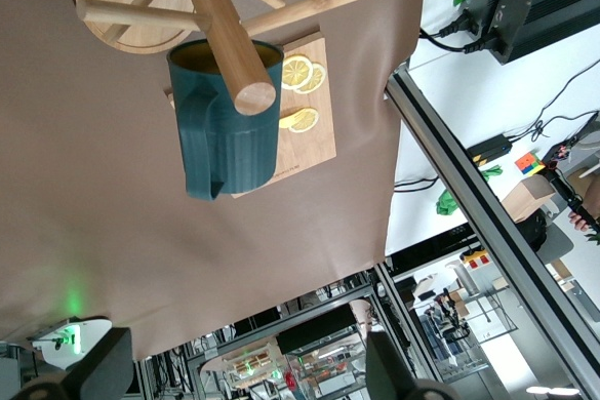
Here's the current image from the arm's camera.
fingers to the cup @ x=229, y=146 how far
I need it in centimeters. 15.2
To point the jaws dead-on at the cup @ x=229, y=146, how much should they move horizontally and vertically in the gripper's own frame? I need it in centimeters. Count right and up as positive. [-2.2, 9.1]
